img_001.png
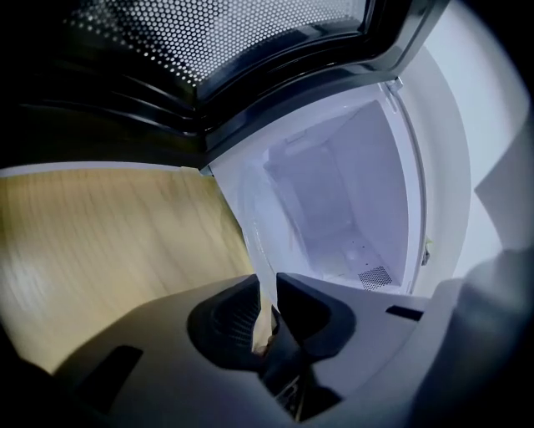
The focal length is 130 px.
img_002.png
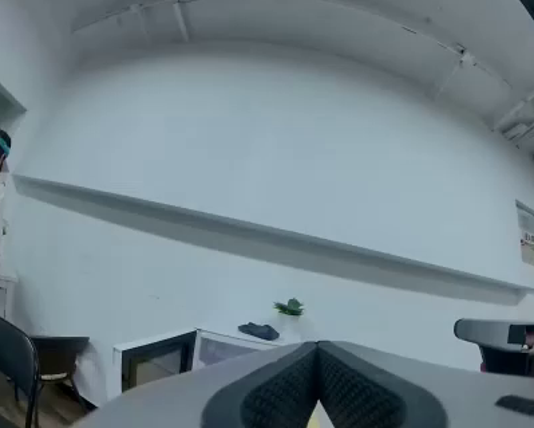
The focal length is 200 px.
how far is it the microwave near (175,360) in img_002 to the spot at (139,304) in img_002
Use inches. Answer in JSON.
{"result_in": 25.1}
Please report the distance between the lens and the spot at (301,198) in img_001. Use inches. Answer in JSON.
{"result_in": 15.3}
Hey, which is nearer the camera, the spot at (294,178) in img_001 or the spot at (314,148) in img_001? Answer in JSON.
{"result": "spot at (314,148) in img_001"}
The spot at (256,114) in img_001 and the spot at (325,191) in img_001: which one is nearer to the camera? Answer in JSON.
{"result": "spot at (256,114) in img_001"}
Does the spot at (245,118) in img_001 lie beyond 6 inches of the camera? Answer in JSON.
{"result": false}
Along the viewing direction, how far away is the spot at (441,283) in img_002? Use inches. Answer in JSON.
{"result_in": 35.9}
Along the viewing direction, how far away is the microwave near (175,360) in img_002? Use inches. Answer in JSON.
{"result_in": 23.3}
